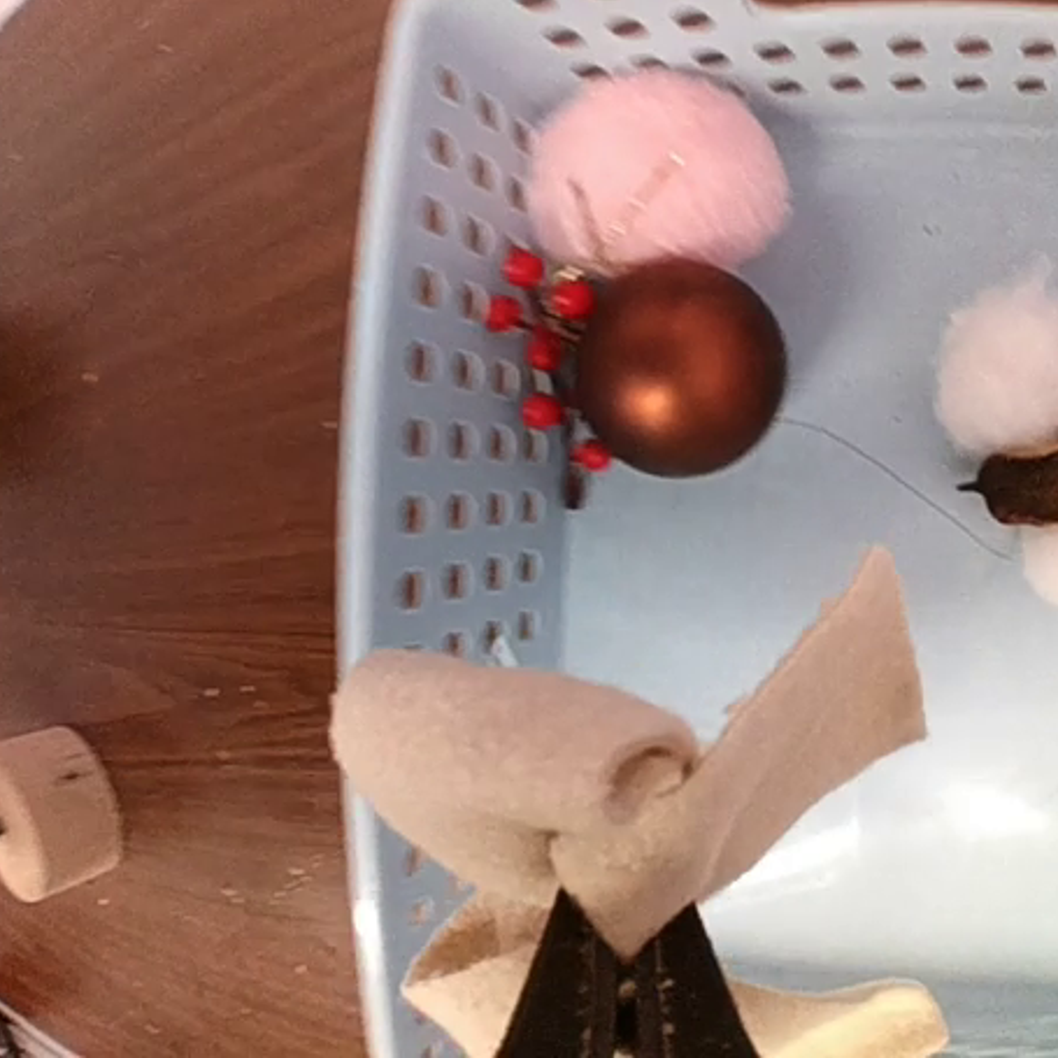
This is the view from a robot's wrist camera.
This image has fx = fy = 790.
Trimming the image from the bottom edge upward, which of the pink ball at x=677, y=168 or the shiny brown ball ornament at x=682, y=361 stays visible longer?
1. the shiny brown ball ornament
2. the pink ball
2
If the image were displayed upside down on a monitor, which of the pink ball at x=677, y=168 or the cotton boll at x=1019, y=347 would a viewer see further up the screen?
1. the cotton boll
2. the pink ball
1
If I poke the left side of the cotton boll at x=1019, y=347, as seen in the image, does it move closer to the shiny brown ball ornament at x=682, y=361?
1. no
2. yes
1
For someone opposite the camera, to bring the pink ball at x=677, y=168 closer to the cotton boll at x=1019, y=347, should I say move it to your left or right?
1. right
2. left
2
